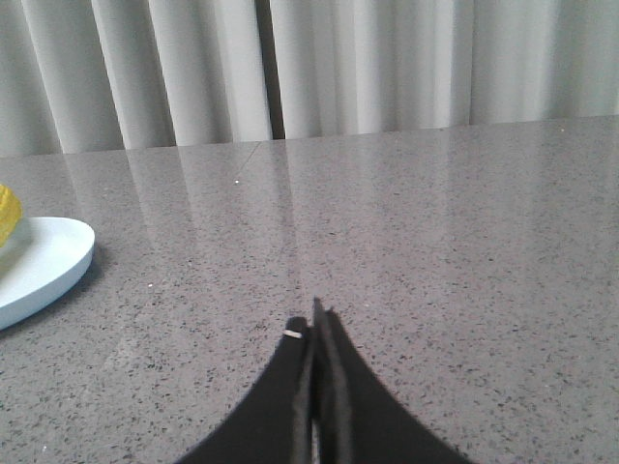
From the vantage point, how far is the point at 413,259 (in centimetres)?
34.5

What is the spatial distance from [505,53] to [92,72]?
2.013 ft

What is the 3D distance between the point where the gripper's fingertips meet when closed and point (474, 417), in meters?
0.129

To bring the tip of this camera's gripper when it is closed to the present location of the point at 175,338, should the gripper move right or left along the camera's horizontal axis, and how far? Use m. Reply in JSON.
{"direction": "left", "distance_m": 0.081}

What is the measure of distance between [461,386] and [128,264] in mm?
268

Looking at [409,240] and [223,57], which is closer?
[409,240]

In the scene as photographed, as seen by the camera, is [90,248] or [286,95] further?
[286,95]

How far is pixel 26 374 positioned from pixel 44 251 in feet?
0.564

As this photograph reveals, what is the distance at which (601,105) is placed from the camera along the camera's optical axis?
690mm

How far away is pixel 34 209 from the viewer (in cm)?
53.0

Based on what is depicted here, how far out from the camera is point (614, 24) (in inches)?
25.34

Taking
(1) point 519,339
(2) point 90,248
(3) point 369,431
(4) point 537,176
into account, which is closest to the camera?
(3) point 369,431

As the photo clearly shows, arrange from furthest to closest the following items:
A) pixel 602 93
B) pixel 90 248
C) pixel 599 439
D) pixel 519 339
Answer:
pixel 602 93, pixel 90 248, pixel 519 339, pixel 599 439

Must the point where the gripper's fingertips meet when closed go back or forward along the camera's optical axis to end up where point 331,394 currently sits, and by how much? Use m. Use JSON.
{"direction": "back", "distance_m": 0.037}

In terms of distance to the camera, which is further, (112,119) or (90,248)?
(112,119)

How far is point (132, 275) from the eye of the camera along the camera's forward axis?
14.35 inches

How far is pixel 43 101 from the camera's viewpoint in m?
0.764

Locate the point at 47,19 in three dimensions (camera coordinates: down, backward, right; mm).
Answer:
(-292, -697, -375)

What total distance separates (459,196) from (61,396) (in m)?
0.357

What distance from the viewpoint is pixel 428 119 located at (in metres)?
0.713

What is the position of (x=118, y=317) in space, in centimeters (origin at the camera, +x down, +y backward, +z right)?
(6.3, -31.0, -12.2)

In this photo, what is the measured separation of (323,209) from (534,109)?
1.381 feet

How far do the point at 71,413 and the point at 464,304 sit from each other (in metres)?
0.222

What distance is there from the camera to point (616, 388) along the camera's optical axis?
21.8 centimetres

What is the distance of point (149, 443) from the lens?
214 millimetres

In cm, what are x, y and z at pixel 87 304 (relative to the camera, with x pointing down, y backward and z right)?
(5.8, -32.9, -15.0)

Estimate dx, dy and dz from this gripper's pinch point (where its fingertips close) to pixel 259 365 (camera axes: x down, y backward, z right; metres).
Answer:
(0.045, -0.138, -0.028)
